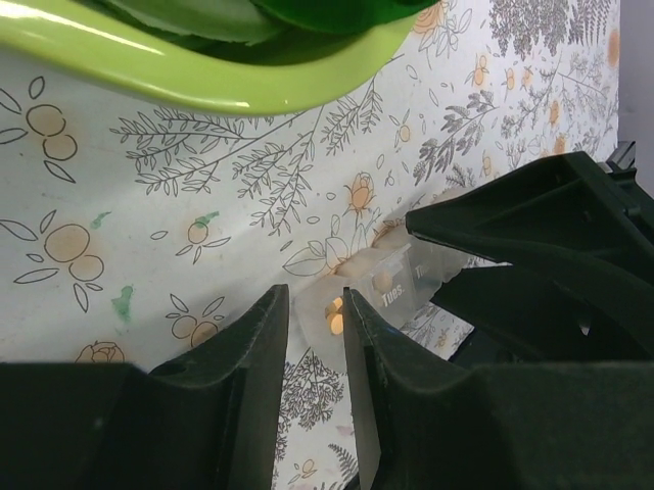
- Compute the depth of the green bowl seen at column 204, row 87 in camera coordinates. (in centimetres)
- Roughly 6.4 cm.
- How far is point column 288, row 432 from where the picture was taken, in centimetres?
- 19.7 cm from the camera.
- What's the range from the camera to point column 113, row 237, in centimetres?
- It's 13.2 cm away.
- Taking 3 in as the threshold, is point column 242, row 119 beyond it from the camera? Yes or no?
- Yes.
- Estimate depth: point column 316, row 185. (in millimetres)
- About 187 mm from the camera.
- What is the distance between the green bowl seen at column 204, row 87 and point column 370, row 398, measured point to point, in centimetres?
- Approximately 6.1 cm.
